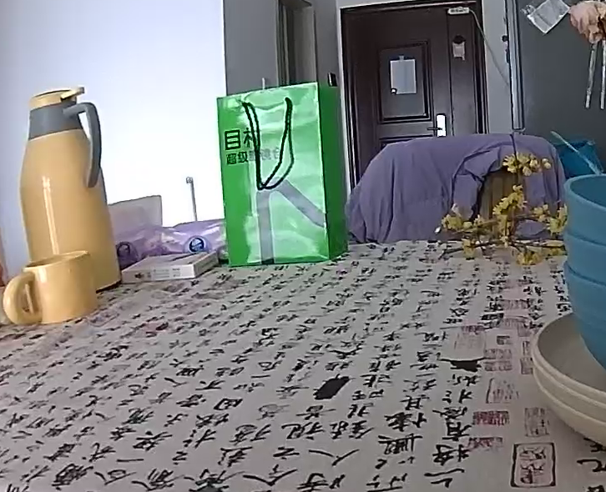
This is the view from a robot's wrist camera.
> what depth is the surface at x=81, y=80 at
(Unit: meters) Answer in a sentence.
The depth of the surface at x=81, y=80 is 3.39 metres.
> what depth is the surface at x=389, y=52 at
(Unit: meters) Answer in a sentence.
The depth of the surface at x=389, y=52 is 5.03 metres.
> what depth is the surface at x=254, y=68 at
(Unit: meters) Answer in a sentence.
The depth of the surface at x=254, y=68 is 3.49 metres.
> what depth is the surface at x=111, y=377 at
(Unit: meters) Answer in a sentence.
The depth of the surface at x=111, y=377 is 0.51 metres.
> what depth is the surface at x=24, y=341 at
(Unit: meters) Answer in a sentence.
The depth of the surface at x=24, y=341 is 0.67 metres.
